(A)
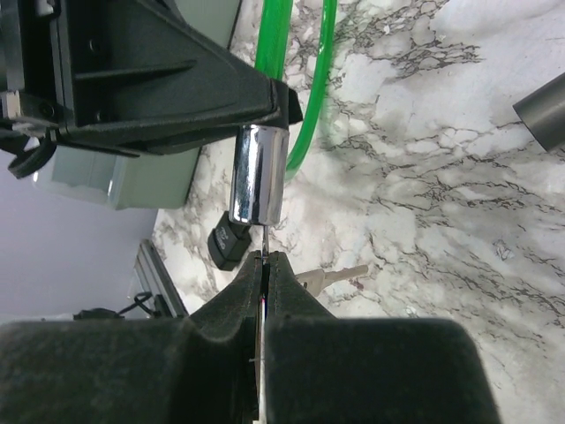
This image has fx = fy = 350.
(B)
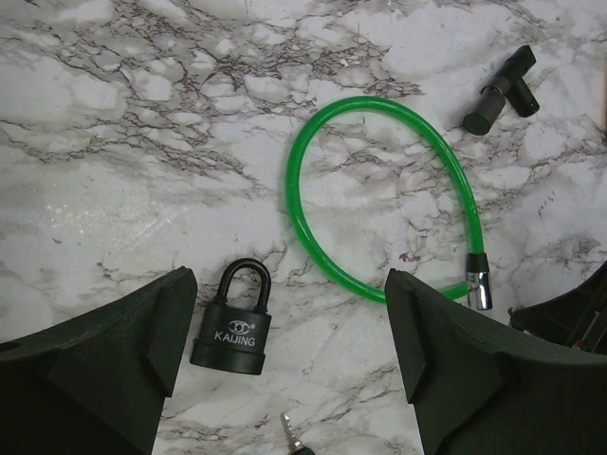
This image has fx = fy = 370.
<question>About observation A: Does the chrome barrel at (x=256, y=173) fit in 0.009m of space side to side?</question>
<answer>nope</answer>
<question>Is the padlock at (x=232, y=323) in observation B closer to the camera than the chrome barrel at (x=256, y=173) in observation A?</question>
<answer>nope</answer>
